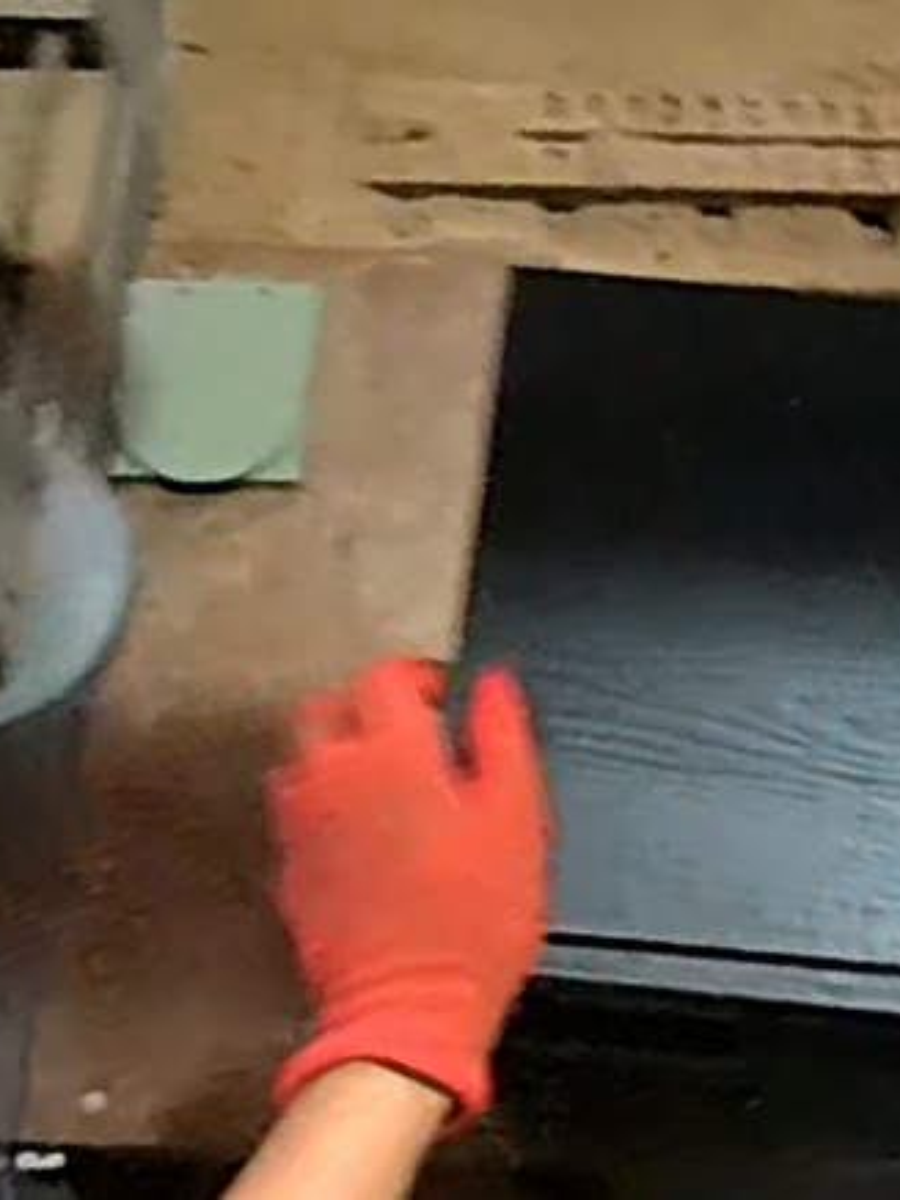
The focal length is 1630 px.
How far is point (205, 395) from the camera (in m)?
1.262
